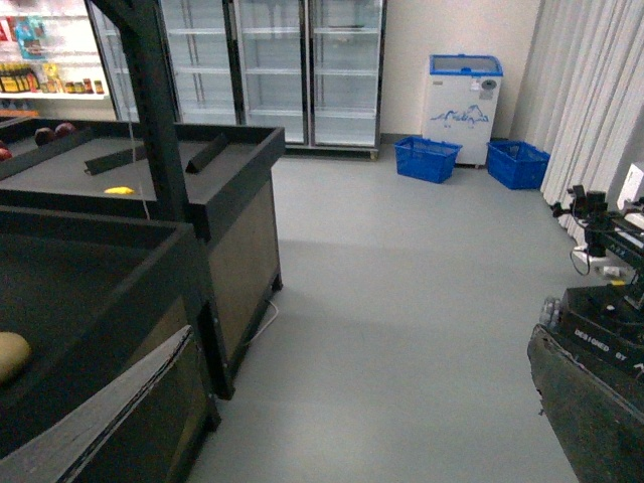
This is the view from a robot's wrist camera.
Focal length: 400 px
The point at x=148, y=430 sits 3.1 inches from the camera.
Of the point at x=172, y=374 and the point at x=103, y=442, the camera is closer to the point at x=103, y=442.
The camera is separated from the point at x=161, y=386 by 3.3 inches.
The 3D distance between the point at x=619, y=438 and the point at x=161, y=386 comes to 3.5 inches.
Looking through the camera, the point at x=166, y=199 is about 34.6 inches away.
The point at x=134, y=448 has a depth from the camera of 3.0 inches.
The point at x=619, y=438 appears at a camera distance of 2.9 inches.
